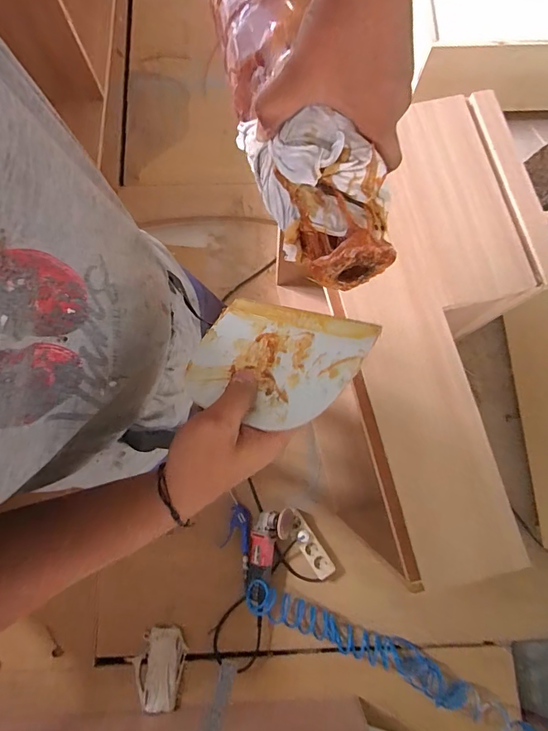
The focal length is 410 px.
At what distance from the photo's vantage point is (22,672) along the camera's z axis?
112.7cm

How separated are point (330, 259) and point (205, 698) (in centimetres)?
135.7

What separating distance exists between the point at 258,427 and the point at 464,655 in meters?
1.35

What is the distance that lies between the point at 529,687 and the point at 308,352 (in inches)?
58.47

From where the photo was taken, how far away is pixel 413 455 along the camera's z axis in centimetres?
66.5

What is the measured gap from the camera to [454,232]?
2.314 ft

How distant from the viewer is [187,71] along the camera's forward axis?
5.060 feet

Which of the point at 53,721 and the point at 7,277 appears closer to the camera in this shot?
the point at 7,277

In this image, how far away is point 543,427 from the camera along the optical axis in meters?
1.19

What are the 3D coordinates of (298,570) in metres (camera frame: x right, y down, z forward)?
(0.073, 0.604, 1.208)

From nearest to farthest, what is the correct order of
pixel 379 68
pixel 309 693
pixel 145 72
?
pixel 379 68 → pixel 309 693 → pixel 145 72

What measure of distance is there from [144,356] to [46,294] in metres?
0.10

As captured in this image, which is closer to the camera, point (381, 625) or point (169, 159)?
point (381, 625)

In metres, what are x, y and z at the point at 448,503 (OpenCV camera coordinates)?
(0.276, 0.219, 0.650)

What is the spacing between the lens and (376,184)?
0.29 metres

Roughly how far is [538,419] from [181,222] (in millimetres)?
1301

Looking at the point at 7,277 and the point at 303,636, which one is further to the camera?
the point at 303,636

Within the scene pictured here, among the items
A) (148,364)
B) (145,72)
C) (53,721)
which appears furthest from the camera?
(145,72)

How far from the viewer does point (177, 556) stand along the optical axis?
121.1 centimetres

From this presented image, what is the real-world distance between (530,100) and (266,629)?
77.58 inches

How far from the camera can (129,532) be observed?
292 mm

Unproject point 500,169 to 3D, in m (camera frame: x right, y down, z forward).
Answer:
(0.398, -0.344, 0.722)

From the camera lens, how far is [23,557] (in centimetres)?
31.9
